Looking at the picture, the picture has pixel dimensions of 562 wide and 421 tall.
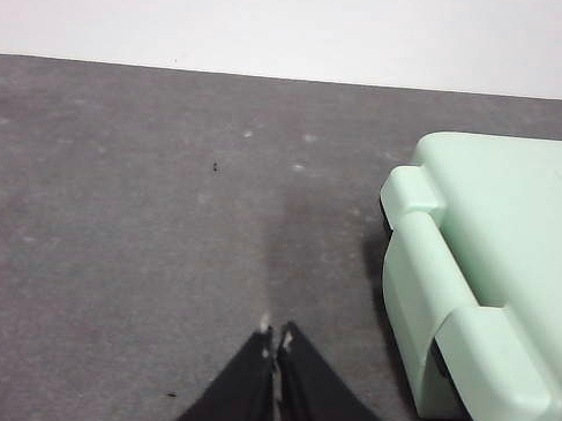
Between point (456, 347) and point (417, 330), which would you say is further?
point (417, 330)

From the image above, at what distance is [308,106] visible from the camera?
619 millimetres

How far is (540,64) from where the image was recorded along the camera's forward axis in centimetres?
71.8

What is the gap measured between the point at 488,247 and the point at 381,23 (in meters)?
0.511

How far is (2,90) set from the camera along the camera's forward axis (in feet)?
1.855

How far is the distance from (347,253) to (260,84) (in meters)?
0.366

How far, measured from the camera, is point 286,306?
31.7cm

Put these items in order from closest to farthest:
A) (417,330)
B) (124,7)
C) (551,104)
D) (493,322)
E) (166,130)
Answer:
(493,322) → (417,330) → (166,130) → (124,7) → (551,104)

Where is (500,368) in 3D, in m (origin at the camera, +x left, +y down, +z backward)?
(-0.077, 0.055, -0.184)

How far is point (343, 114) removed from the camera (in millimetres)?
608

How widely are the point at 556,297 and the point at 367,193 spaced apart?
0.254 m

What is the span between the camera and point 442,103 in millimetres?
681

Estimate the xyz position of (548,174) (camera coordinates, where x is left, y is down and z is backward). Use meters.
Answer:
(-0.152, -0.020, -0.300)

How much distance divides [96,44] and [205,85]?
0.157m

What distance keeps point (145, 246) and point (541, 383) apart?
25.3 centimetres

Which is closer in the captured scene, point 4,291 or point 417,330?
point 417,330

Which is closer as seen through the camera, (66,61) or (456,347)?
(456,347)

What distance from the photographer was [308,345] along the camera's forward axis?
4.08 inches

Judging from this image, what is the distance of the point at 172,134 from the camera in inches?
20.25

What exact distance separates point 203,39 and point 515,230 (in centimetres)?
53.3

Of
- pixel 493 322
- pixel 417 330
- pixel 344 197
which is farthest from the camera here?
pixel 344 197

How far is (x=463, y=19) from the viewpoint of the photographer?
0.681 meters

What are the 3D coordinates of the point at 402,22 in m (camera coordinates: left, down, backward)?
(-0.156, -0.242, -0.680)
